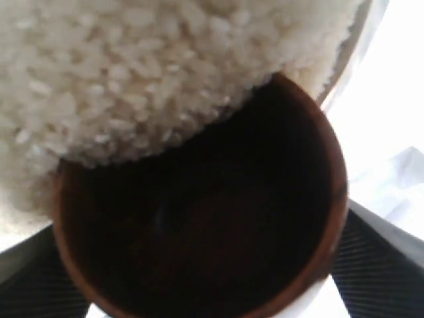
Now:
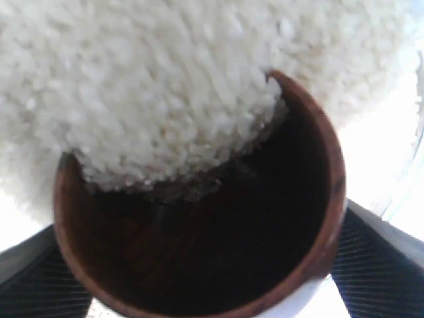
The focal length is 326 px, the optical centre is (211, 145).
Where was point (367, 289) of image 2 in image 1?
on the gripper
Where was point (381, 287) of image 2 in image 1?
on the gripper
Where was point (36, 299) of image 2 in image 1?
on the gripper
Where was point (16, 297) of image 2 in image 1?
on the gripper
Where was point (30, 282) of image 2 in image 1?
on the gripper
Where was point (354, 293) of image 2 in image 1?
on the gripper
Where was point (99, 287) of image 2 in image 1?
on the gripper
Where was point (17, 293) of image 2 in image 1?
on the gripper
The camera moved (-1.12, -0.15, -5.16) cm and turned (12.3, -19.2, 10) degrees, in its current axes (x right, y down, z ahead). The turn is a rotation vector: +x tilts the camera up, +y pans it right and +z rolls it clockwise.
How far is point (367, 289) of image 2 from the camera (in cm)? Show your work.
In image 1: it moves with the camera, so can't triangulate
Estimated depth: about 9.2 cm
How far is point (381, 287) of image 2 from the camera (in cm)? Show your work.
In image 1: it moves with the camera, so can't triangulate
Estimated depth: about 8.4 cm
